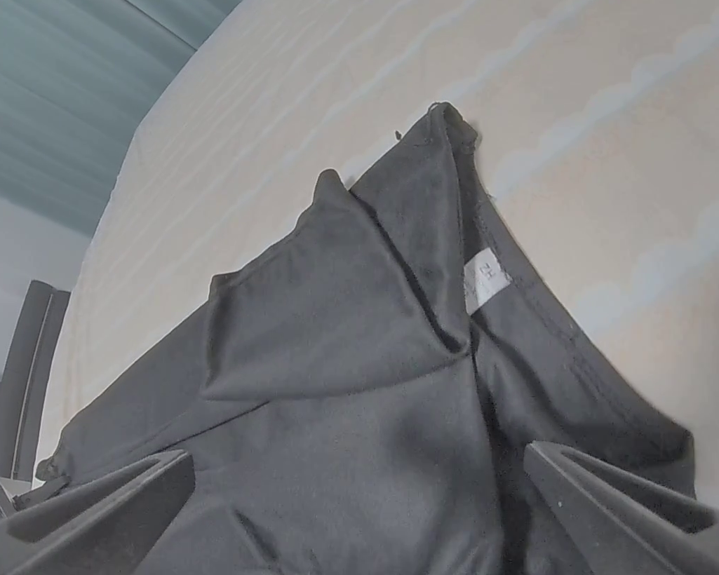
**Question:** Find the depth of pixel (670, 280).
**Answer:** Around 10.4 centimetres.

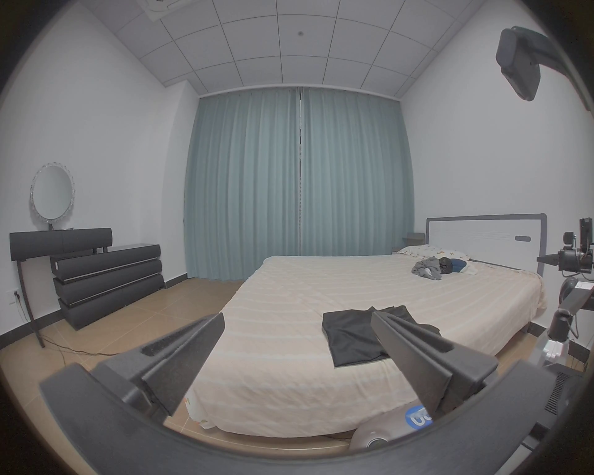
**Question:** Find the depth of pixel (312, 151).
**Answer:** Around 197.9 centimetres.

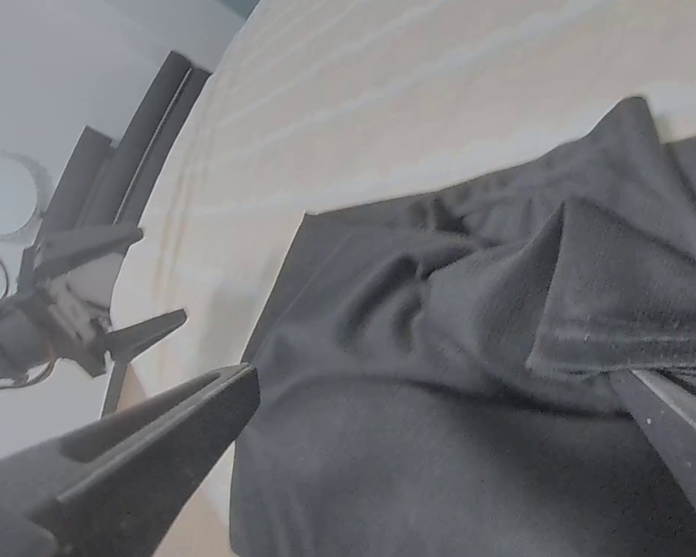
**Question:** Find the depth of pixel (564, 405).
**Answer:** Around 10.7 centimetres.

